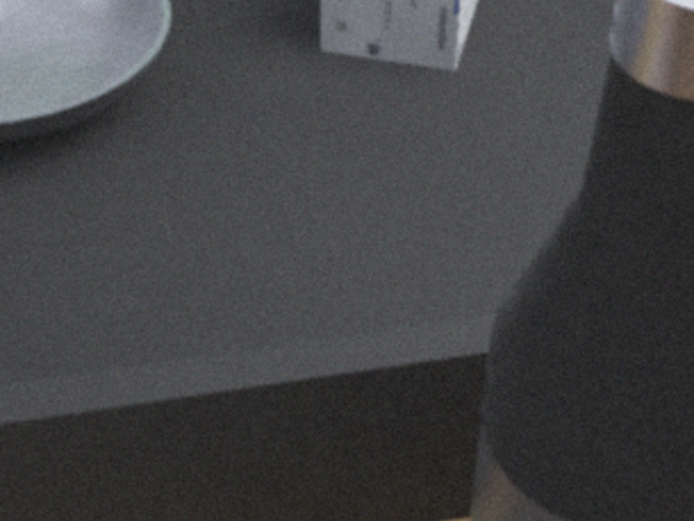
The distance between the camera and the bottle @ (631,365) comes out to 24.7 cm.
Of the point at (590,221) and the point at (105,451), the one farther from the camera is the point at (105,451).
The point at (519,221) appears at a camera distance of 50.9 cm.
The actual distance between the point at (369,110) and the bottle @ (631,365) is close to 32.7 cm.
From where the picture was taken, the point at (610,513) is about 26.7 cm away.
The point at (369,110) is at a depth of 56.0 cm.
